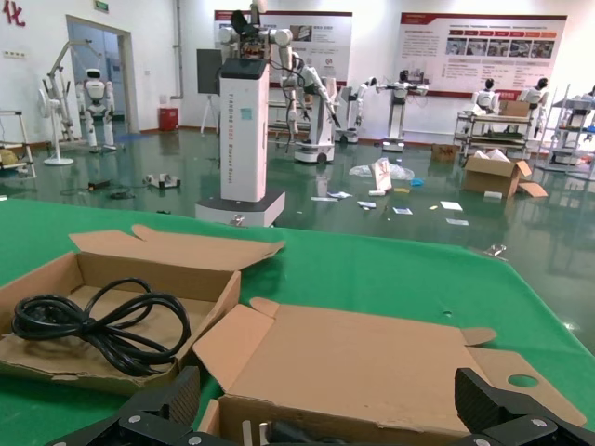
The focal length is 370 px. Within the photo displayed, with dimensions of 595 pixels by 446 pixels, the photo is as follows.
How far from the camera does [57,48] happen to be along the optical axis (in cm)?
508.6

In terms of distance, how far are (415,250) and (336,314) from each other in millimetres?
303

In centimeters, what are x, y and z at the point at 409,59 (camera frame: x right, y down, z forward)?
(193.6, -293.0, 637.2)

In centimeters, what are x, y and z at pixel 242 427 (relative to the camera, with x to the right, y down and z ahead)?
(-4.5, 16.0, 28.5)

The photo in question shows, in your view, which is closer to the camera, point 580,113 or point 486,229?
point 486,229

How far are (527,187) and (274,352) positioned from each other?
509.2 cm

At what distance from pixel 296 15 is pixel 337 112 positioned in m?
1.857

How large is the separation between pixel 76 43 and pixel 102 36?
769mm

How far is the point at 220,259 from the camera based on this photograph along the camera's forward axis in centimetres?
56.1

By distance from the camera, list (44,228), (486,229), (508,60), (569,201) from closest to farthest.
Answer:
(44,228), (486,229), (569,201), (508,60)

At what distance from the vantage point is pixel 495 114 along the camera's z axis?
19.275 ft

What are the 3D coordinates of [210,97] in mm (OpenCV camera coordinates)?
(-1666, -2402, 6802)

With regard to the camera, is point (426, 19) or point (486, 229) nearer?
point (486, 229)

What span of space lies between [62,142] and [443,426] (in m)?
6.374

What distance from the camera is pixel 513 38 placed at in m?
6.010

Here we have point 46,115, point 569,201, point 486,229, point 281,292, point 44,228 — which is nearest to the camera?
point 281,292

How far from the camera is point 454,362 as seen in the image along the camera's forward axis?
398mm

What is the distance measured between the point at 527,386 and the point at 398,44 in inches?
275.10

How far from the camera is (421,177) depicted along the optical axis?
16.626 ft

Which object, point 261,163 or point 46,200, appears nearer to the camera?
point 261,163

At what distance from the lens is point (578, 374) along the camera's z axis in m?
0.409

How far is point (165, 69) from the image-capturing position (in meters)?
6.813

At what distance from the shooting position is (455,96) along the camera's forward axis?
21.010 ft
